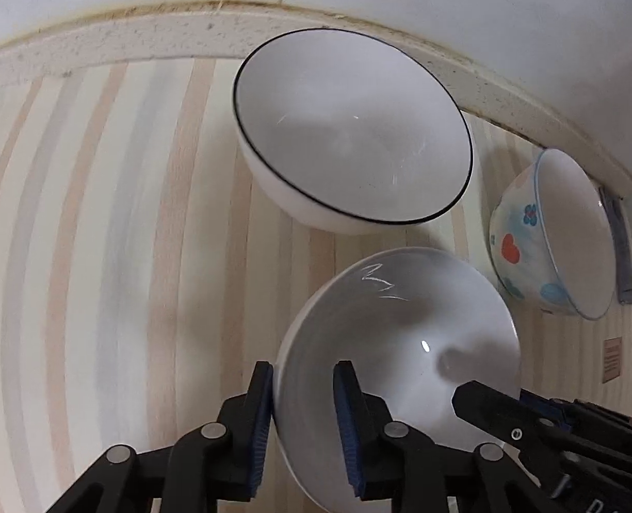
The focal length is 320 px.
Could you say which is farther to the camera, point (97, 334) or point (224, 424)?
point (97, 334)

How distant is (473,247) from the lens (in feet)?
0.639

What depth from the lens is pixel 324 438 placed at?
0.389ft

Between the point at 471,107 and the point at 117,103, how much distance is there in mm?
270

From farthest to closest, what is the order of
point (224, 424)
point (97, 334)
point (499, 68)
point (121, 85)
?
point (499, 68) → point (121, 85) → point (97, 334) → point (224, 424)

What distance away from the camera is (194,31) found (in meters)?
0.158

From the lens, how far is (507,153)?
233mm

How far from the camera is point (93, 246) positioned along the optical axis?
137mm

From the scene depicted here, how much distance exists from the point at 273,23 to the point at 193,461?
0.223 metres

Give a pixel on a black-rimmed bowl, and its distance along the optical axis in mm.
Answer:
(353, 128), 182 mm

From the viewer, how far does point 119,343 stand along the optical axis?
130 mm

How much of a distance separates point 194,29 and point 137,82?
5.1 cm

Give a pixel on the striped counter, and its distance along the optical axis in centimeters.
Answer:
(67,257), 13.2 centimeters

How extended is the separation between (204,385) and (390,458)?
0.335 ft

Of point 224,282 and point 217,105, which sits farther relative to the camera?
point 217,105

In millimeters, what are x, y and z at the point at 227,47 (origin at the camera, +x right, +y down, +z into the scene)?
(-57, -145, 175)

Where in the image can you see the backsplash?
(118, 35)

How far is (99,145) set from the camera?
0.150 metres

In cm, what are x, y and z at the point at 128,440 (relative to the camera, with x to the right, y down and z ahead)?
(-9.4, 9.1, 11.8)

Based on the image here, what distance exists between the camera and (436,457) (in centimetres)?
6.0
